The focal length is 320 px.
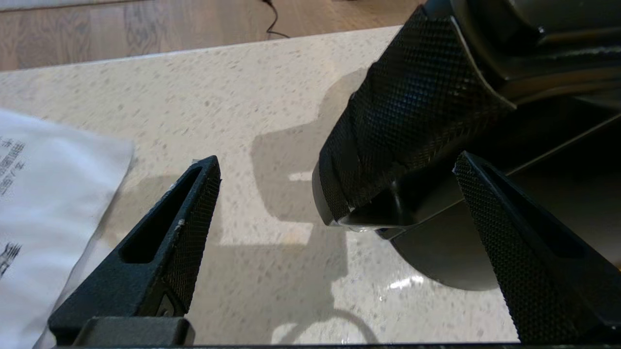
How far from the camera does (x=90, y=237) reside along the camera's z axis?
0.653ft

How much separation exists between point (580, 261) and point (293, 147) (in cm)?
19.3

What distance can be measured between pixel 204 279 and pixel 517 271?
0.177 metres

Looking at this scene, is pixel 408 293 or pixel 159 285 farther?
pixel 408 293

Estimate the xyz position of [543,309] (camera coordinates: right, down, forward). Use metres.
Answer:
(0.056, 0.031, 0.073)

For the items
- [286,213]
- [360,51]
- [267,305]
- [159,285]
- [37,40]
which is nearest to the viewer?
[159,285]

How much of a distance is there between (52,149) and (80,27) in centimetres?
139.1

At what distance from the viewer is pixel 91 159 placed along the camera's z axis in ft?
0.721

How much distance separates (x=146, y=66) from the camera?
10.09 inches

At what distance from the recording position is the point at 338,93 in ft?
0.874

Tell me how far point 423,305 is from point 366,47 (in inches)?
8.82

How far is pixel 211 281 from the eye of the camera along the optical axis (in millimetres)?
202

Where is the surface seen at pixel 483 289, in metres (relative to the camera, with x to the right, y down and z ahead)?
(0.122, 0.078, 0.216)

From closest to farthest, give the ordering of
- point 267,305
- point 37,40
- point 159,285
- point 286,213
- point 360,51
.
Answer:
point 159,285, point 267,305, point 286,213, point 360,51, point 37,40

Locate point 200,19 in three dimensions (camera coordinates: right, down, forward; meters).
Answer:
(-0.470, -0.684, 1.332)

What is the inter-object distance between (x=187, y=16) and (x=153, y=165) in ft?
4.469

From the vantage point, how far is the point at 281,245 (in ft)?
0.706

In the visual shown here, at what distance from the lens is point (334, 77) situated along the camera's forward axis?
27.3cm

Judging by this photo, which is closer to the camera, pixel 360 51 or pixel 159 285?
pixel 159 285

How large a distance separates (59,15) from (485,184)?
66.58 inches

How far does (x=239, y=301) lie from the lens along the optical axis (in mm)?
199

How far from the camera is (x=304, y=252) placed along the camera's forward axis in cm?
21.5

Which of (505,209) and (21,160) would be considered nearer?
(505,209)
